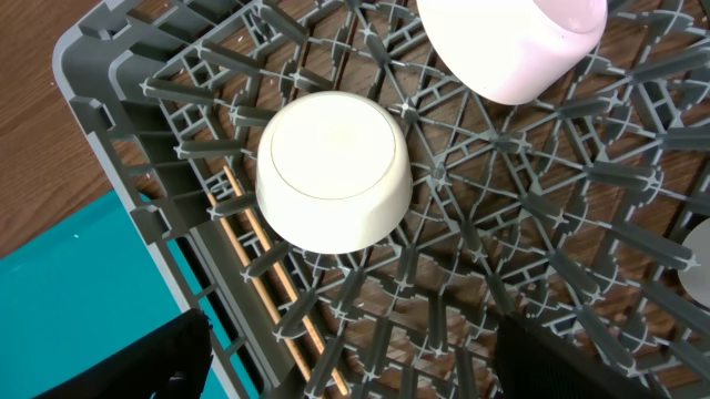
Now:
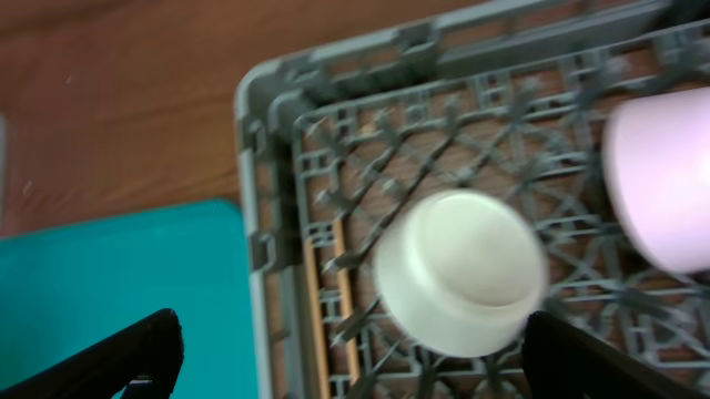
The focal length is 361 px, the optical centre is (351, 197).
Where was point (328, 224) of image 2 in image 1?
[223, 172]
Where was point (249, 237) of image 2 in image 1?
[131, 216]
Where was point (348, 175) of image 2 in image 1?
[227, 118]
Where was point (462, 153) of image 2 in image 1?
[324, 55]
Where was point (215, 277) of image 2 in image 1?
[149, 260]
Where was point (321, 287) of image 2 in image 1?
[242, 233]
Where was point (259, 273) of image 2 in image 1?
[155, 244]
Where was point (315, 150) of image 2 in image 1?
[184, 105]
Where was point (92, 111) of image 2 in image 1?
out of view
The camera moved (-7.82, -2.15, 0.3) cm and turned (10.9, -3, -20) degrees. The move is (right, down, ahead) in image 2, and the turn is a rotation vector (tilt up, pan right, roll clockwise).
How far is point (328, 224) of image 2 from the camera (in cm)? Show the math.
In image 1: (223, 172)
Lens distortion: small
Corrected for the turn = (223, 172) rotated by (-10.9, 3, 20) degrees = (248, 201)
Shift in x = 248 - 328 = -80 px
Pixels from centre = 248 - 351 = -103 px
Depth = (focal length × move right - pixels from centre × move ahead) / shift = (361 × (-7.82) - (-103) × 0.3) / (-80) = (-2823.02 - (-30.9)) / (-80) = -2792.12 / (-80) = 34.9 cm
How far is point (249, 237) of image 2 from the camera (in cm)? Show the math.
In image 1: (131, 216)
Lens distortion: small
Corrected for the turn = (131, 216) rotated by (-10.9, 3, 20) degrees = (149, 211)
Shift in x = 149 - 249 = -100 px
Pixels from centre = 149 - 351 = -202 px
Depth = (focal length × move right - pixels from centre × move ahead) / shift = (361 × (-7.82) - (-202) × 0.3) / (-100) = (-2823.02 - (-60.6)) / (-100) = -2762.42 / (-100) = 27.6 cm
